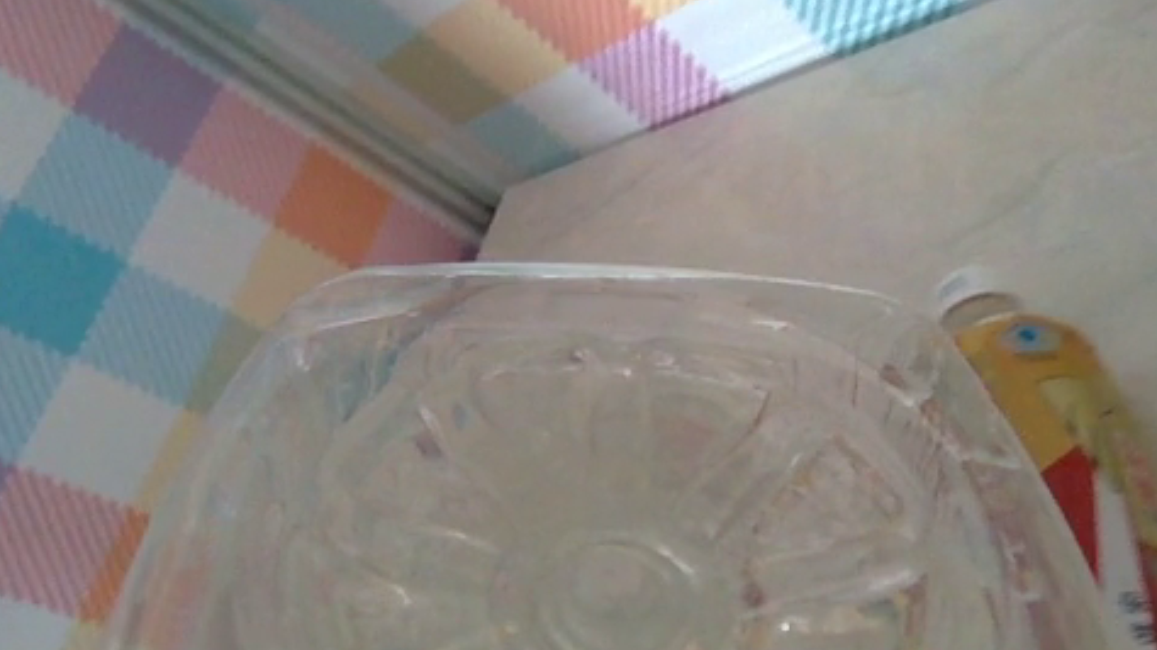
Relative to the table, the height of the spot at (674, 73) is 1.3 inches.
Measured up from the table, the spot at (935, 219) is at 0.0 inches.
